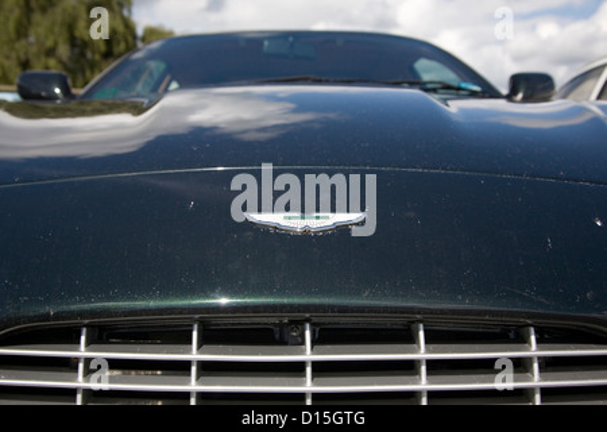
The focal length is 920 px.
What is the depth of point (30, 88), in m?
2.98
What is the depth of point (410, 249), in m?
1.86
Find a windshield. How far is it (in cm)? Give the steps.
Position in the image: (285, 65)
Edges: (87, 89), (491, 85)
Size in the image = √((491 − 87)² + (89 − 85)²) = 404 px
Real size ≈ 139.1 cm
Distance = focal length × real size / size in the image = 920 × 139.1 / 404 = 316.8 cm
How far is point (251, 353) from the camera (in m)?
1.81
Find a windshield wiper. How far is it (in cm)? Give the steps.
Position in the image: (382, 81)
Edges: (255, 81), (487, 92)
Size in the image = √((487 − 255)² + (92 − 81)²) = 232 px
Real size ≈ 75.7 cm
Distance = focal length × real size / size in the image = 920 × 75.7 / 232 = 300.2 cm
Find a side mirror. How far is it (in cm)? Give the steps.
Position in the image: (45, 85)
Edges: (18, 84), (70, 88)
Size in the image = √((70 − 18)² + (88 − 84)²) = 52 px
Real size ≈ 17.2 cm
Distance = focal length × real size / size in the image = 920 × 17.2 / 52 = 304.3 cm
